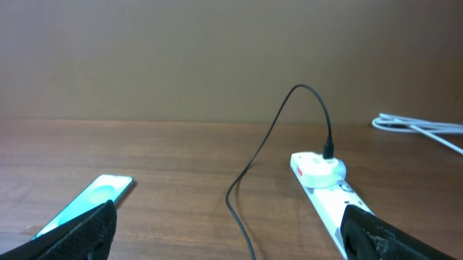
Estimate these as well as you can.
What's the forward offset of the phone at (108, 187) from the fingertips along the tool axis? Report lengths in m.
Something like 0.244 metres.

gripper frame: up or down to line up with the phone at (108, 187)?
The gripper should go down.

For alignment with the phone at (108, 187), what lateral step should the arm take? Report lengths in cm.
20.4 centimetres left, roughly.

